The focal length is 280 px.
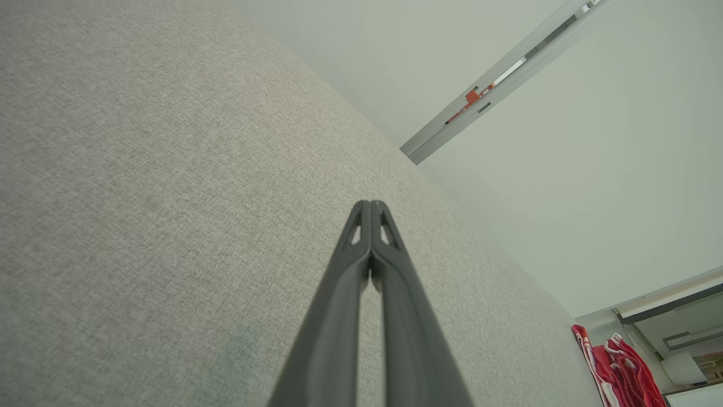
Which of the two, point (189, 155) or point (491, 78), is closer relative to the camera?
point (189, 155)

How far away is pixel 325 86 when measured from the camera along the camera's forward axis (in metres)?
0.403

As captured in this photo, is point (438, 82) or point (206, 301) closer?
point (206, 301)

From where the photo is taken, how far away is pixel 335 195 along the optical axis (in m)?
0.263

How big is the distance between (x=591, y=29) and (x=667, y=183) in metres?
0.496

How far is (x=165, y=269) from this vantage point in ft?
0.476

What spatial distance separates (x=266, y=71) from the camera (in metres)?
0.313

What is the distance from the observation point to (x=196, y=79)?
0.768 feet

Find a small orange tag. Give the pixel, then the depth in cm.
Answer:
[471,97], 68.1 cm

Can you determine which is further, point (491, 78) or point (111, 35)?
point (491, 78)

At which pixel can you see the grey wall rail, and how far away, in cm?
(432, 137), 75.7 cm

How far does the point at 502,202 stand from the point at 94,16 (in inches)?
35.83

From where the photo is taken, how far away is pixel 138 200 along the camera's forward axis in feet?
0.502

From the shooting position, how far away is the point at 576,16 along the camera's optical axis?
21.78 inches

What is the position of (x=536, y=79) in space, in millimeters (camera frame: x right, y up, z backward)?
(406, 268, -632)

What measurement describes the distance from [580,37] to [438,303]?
2.176ft

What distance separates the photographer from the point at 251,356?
0.494 feet

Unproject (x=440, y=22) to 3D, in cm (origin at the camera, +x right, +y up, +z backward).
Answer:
(17.2, 38.0, -60.0)

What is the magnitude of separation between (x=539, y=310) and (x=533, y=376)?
0.576 ft
